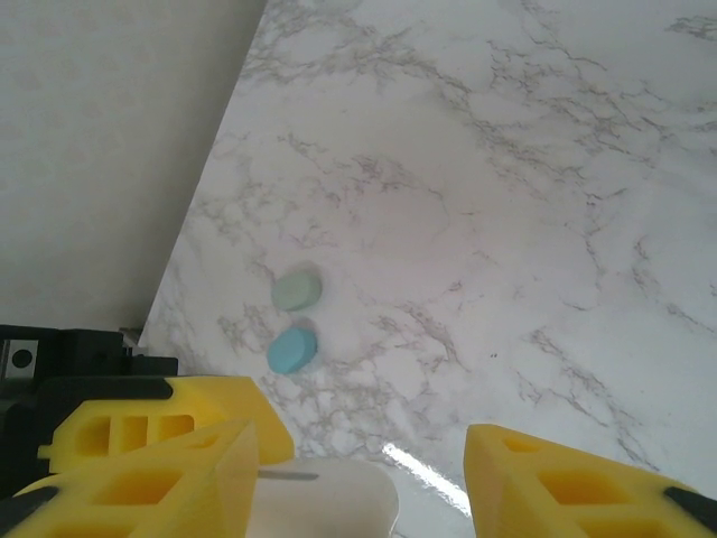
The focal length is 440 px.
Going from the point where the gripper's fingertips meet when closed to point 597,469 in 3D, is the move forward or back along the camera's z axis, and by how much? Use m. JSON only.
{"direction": "back", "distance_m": 0.024}

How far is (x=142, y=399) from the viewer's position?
0.12 m

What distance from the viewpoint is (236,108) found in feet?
2.19

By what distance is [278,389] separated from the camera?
1.696ft

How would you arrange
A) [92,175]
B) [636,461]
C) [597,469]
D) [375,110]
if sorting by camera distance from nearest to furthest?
[597,469], [636,461], [375,110], [92,175]

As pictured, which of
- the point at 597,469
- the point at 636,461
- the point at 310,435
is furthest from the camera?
the point at 310,435

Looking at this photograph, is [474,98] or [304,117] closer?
[474,98]

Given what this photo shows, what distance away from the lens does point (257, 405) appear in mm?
126

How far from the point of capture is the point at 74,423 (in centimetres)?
12.4

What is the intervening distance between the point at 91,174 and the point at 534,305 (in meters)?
0.61

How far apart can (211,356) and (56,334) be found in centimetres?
45.7

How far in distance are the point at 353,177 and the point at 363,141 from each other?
0.143ft

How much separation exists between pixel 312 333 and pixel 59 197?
0.41m

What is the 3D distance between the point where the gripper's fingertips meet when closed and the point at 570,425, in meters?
0.31

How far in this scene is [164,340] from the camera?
2.176ft

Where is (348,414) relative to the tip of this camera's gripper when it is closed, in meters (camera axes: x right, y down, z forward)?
(-0.010, 0.111, 0.363)

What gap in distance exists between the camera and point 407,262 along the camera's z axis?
1.478 ft

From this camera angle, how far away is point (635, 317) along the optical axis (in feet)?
1.08

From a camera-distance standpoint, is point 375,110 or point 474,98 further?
point 375,110

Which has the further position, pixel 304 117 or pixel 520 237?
pixel 304 117

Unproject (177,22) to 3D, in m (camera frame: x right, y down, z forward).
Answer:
(-0.268, -0.370, 0.649)

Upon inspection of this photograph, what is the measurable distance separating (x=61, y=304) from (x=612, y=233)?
714 millimetres

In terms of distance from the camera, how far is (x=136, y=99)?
25.17 inches

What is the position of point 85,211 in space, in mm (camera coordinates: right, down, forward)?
(-395, -88, 634)

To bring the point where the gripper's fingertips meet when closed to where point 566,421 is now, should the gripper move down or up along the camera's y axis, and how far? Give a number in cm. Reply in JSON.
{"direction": "down", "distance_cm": 8.1}

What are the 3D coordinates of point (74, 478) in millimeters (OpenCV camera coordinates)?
(-43, 31, 66)

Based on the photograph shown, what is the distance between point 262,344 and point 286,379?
0.06 m
